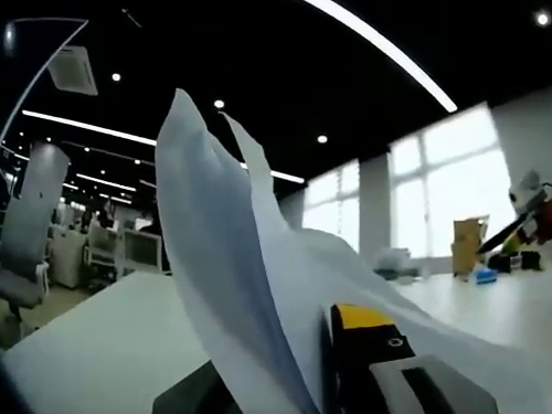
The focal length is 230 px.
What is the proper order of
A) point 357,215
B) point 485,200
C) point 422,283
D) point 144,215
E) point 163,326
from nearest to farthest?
point 163,326 → point 422,283 → point 485,200 → point 144,215 → point 357,215

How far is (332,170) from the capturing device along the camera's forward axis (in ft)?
14.94

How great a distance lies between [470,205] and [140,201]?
3953 millimetres

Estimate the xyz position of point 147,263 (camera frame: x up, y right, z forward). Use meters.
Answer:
(-0.557, -1.298, 2.010)

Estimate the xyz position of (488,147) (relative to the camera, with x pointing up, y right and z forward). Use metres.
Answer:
(0.664, 2.367, 1.743)

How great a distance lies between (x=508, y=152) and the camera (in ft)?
4.89

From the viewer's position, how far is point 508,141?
1488 millimetres

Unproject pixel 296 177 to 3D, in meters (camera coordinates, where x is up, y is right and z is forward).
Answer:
(0.653, 0.446, 5.075)

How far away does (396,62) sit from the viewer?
1.58 m

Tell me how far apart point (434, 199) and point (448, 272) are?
947mm

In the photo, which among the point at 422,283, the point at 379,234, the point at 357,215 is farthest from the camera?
the point at 357,215

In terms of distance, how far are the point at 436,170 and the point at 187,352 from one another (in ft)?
10.32

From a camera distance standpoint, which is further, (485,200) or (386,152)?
(386,152)

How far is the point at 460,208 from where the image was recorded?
2.06 m

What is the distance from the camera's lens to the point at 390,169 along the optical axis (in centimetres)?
316.4

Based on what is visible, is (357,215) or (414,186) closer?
(414,186)

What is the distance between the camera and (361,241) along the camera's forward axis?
3449mm

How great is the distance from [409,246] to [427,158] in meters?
1.23

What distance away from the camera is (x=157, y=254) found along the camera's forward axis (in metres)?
1.99

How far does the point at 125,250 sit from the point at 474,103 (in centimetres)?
437.0

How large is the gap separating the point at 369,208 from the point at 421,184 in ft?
3.17

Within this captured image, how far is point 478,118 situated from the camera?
73.31 inches

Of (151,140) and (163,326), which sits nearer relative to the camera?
(163,326)
